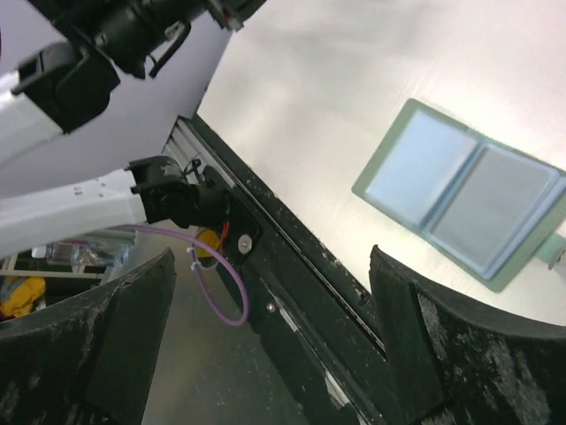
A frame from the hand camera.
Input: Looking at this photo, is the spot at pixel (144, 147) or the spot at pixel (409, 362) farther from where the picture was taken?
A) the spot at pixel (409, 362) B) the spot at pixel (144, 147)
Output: B
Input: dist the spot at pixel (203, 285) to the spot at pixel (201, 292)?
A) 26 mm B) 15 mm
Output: B
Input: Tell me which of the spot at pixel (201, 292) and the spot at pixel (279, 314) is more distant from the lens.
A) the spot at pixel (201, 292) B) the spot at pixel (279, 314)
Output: A
